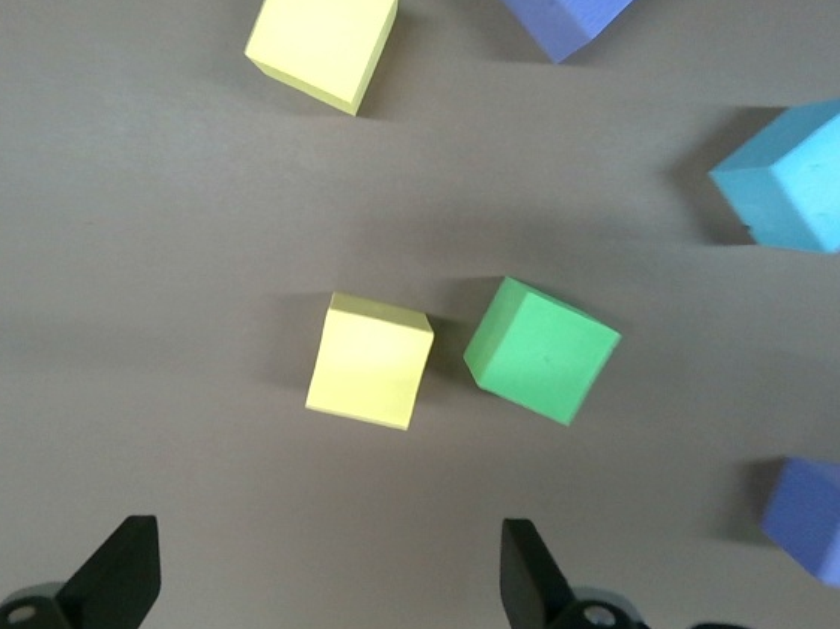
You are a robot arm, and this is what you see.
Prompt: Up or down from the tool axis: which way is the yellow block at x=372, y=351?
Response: up

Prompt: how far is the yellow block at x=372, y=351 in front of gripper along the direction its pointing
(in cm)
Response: roughly 17.1 centimeters

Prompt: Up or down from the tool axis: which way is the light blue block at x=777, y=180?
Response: up

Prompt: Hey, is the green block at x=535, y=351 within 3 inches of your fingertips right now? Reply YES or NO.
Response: NO

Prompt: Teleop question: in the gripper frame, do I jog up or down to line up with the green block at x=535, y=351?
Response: up

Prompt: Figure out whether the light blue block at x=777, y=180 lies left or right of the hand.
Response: right

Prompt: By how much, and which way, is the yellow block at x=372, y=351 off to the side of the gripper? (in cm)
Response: right: 1.4 centimeters

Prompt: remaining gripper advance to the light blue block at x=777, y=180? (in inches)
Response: roughly 6.2 inches

